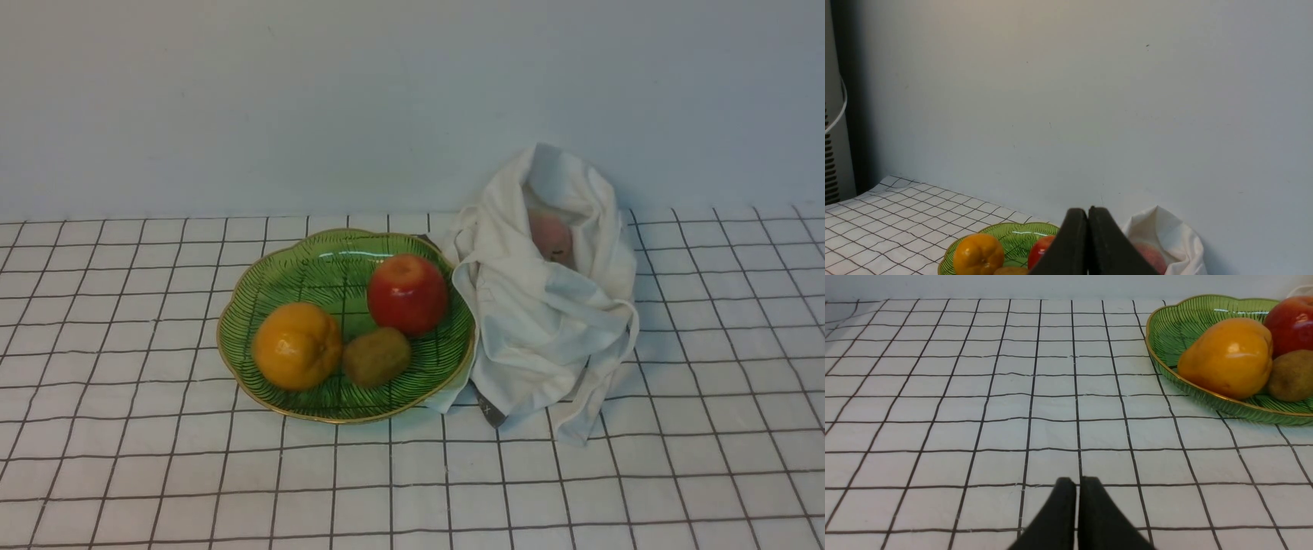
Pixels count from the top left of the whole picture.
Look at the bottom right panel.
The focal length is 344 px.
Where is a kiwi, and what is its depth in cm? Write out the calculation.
Pixel: (1292, 375)
Opposite edges: (1289, 352), (1289, 401)
Size in pixels = 401 − 352 = 49 px
Physical size ≈ 5.0 cm
Depth = focal length × physical size / size in pixels = 344 × 5.0 / 49 = 35.1 cm
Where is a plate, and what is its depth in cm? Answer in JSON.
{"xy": [1168, 332], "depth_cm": 44.6}
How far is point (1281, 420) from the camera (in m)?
0.31
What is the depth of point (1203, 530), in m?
0.25
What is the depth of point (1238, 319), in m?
0.35
